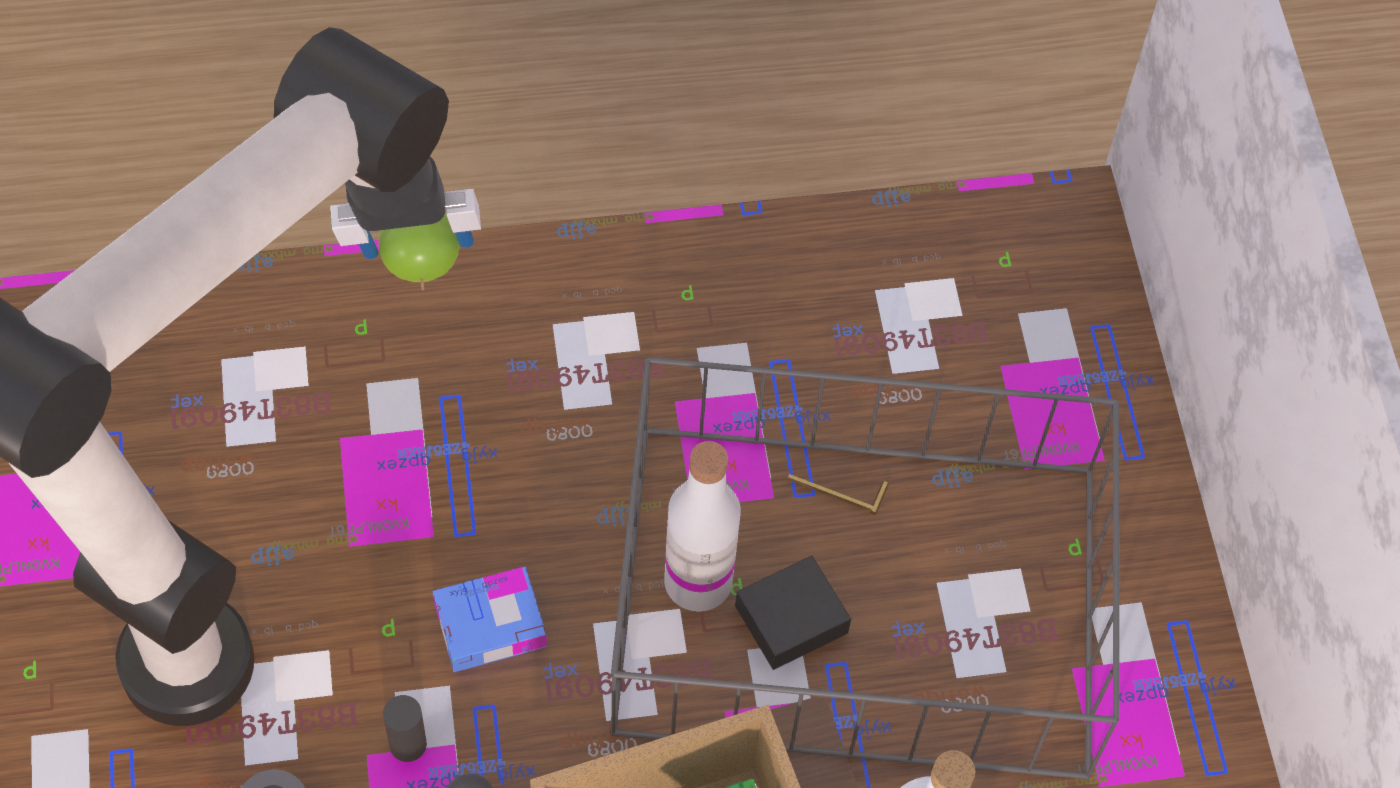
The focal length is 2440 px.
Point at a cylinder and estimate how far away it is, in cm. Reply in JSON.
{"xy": [405, 728], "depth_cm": 199.2}
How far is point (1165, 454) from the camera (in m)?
2.223
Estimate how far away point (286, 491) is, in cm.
217.2
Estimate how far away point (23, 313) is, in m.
1.579
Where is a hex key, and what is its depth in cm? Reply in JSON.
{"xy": [843, 497], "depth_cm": 218.3}
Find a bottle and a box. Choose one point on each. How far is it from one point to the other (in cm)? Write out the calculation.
Bottle: pixel (702, 532), depth: about 200.2 cm
Box: pixel (792, 612), depth: about 209.7 cm
Difference across the image: about 10.7 cm
Depth difference = 209.7 - 200.2 = 9.5 cm
Straight-line distance = sqrt(difference across the image^2 + depth difference^2) = sqrt(10.7^2 + 9.5^2) = 14.3 cm
